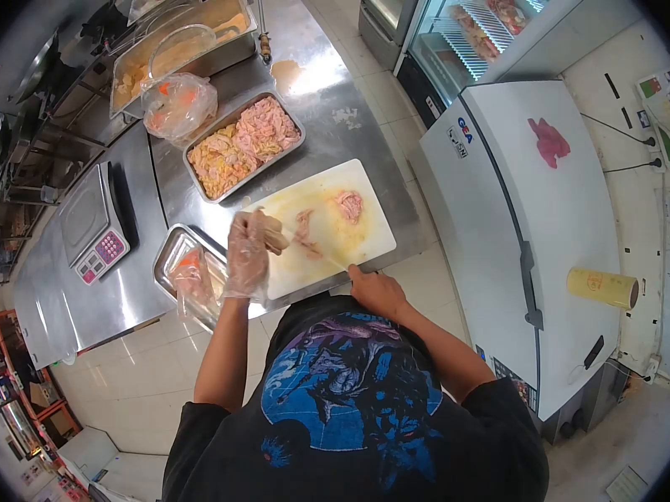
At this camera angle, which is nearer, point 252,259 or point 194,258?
point 252,259

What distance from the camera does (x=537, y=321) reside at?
70.3 cm

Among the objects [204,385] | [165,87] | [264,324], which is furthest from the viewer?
[264,324]

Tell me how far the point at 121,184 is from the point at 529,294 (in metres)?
1.474

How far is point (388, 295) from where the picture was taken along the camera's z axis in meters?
0.515

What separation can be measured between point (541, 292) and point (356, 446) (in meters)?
0.839

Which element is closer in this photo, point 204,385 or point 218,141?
point 204,385

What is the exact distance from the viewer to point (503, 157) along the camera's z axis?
643mm

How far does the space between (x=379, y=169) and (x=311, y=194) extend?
186 mm

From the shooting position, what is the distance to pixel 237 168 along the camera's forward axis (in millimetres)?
598

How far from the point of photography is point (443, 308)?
1.516 metres

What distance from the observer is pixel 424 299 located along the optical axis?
1526 mm

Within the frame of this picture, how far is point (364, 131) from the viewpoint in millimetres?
628

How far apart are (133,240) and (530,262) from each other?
131.8cm

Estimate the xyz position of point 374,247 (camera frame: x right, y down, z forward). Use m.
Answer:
(0.097, -0.007, 0.623)

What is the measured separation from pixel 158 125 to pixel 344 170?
1.741 ft

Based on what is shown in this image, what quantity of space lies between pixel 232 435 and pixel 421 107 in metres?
1.647

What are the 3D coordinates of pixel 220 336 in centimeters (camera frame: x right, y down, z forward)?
(-19.2, 14.3, 38.5)

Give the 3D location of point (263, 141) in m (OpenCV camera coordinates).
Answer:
(-0.177, -0.275, 0.583)

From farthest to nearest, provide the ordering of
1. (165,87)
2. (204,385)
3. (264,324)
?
(264,324) → (165,87) → (204,385)

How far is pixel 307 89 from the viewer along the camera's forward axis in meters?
1.528

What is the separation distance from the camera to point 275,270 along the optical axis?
656mm
